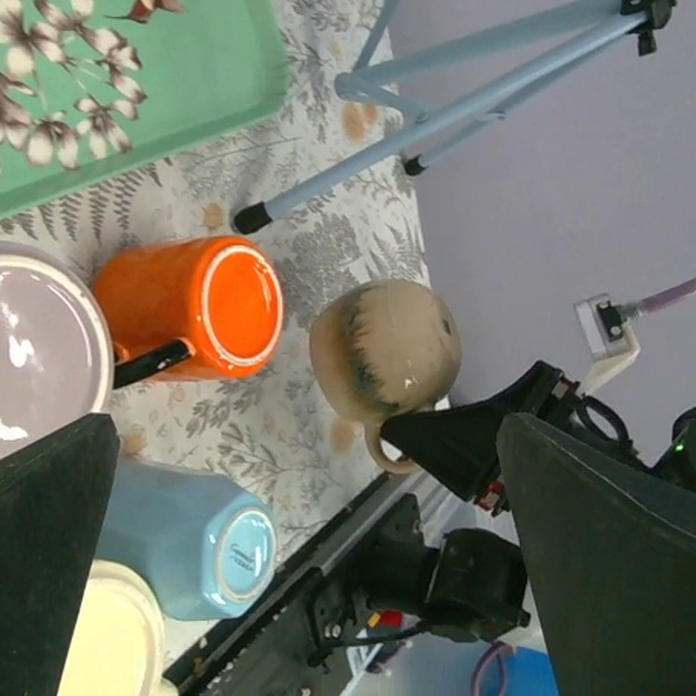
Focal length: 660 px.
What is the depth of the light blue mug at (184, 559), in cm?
32.8
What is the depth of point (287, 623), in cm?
53.1
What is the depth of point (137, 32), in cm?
42.7
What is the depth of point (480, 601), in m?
0.53
